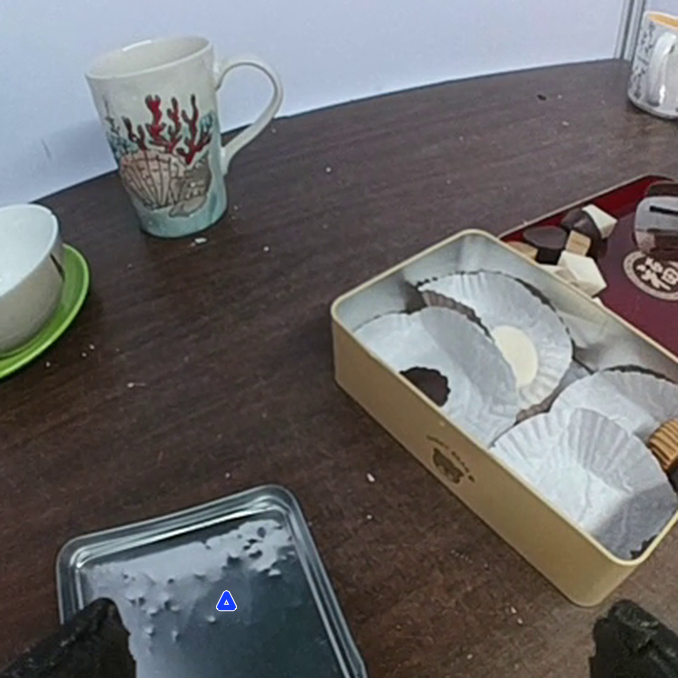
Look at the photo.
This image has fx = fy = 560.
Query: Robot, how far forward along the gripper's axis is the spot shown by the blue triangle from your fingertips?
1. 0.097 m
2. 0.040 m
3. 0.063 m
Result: 1
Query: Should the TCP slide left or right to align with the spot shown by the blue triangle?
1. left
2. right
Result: 1
